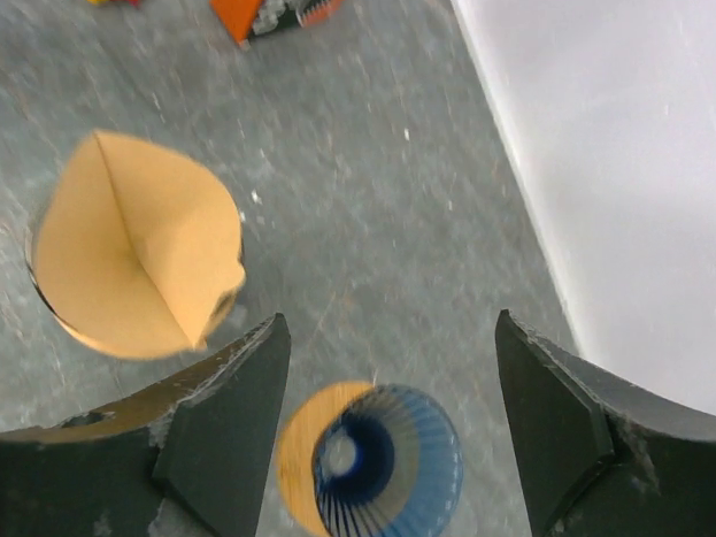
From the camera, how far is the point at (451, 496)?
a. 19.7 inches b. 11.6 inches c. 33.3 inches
b
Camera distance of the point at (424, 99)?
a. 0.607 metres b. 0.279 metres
a
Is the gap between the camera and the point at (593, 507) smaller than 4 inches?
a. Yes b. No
a
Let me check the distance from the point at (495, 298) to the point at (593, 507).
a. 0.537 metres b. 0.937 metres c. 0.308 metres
a
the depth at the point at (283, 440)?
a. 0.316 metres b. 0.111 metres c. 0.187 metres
a
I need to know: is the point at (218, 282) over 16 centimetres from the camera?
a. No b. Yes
b
